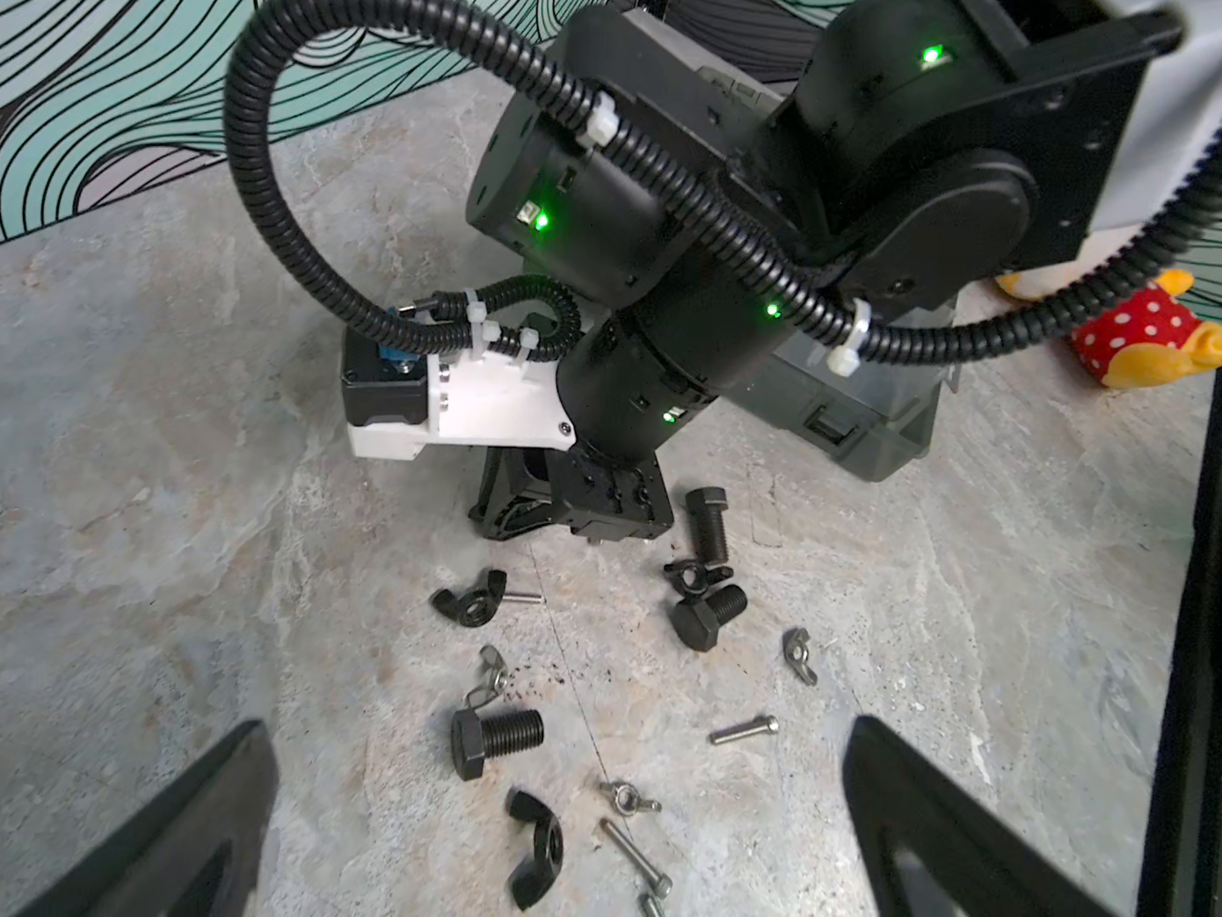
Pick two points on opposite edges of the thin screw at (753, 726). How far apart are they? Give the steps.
Real size ≈ 3.7 cm
Opposite edges: (709, 735), (778, 722)
Size in pixels = √((778 - 709)² + (735 - 722)²) = 70 px
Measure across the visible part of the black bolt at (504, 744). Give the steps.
Real size ≈ 4.0 cm
Opposite edges: (451, 744), (539, 744)
Size in pixels = 539 - 451 = 88 px
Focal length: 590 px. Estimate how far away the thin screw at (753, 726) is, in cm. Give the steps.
Distance = focal length × real size / size in pixels = 590 × 3.7 / 70 = 31.2 cm
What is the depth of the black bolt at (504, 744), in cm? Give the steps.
Distance = focal length × real size / size in pixels = 590 × 4.0 / 88 = 26.8 cm
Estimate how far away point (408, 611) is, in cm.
30.7
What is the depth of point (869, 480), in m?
0.399
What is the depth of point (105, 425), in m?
0.331
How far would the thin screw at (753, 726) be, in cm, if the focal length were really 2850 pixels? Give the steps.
Distance = focal length × real size / size in pixels = 2850 × 3.7 / 70 = 150.6 cm
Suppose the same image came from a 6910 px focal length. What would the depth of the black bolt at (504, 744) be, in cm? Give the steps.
Distance = focal length × real size / size in pixels = 6910 × 4.0 / 88 = 314.1 cm
